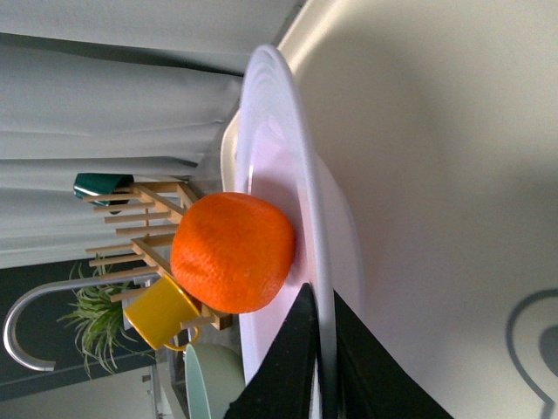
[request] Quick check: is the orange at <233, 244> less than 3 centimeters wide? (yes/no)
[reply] No
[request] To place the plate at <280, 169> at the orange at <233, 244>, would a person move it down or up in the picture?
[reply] Down
